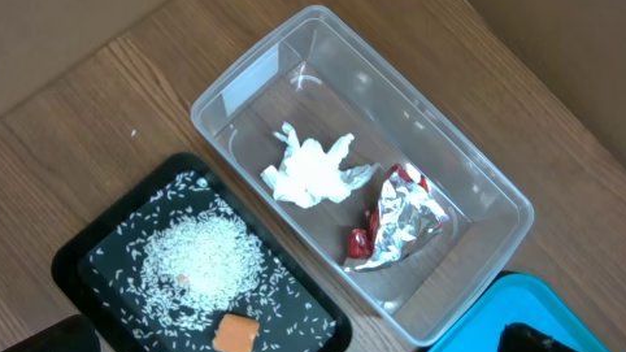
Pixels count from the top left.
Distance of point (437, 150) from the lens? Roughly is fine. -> approx. 0.47 m
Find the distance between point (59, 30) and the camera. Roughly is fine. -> approx. 0.43 m
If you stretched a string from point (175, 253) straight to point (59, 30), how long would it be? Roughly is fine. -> approx. 0.26 m
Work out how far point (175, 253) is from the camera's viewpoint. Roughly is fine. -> approx. 0.45 m
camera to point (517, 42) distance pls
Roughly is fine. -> approx. 0.57 m
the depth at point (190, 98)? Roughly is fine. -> approx. 0.50 m
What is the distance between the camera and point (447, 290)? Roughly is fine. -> approx. 0.49 m
